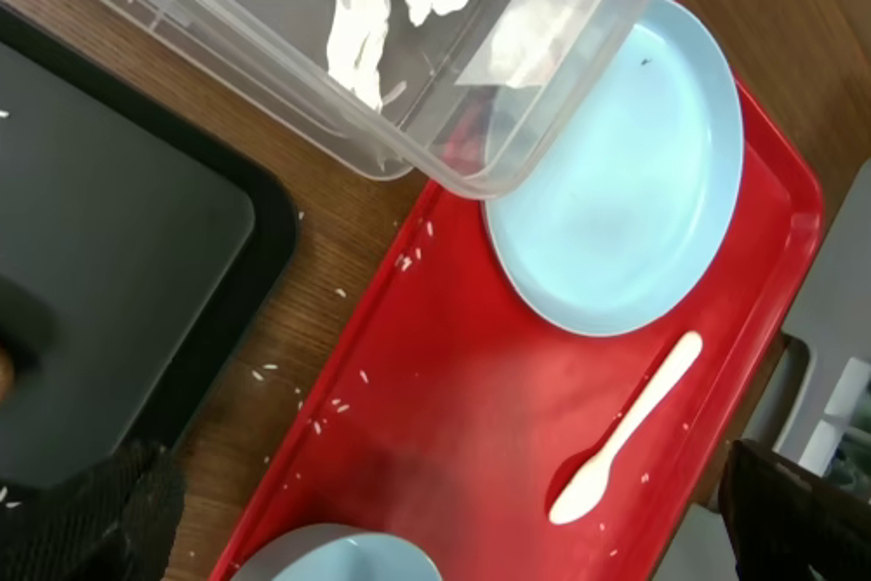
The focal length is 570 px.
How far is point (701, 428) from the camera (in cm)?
41.0
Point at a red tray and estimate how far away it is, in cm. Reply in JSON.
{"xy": [440, 465], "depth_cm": 31.3}
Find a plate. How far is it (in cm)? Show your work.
Location: (611, 225)
Edge pixels: (537, 310), (731, 71)
Apparent size = √((731 - 537)² + (310 - 71)²) = 308 px
Actual size ≈ 18.2 cm
Distance = focal length · actual size / apparent size = 570 · 18.2 / 308 = 33.7 cm
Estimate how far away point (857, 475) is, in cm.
37.7
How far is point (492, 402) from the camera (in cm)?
32.1
